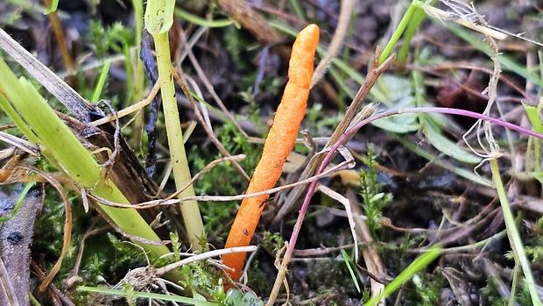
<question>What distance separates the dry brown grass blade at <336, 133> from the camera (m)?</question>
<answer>0.13 m.</answer>
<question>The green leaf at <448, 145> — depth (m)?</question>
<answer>About 0.14 m.</answer>
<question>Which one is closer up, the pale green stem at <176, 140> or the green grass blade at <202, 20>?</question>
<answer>That would be the pale green stem.</answer>
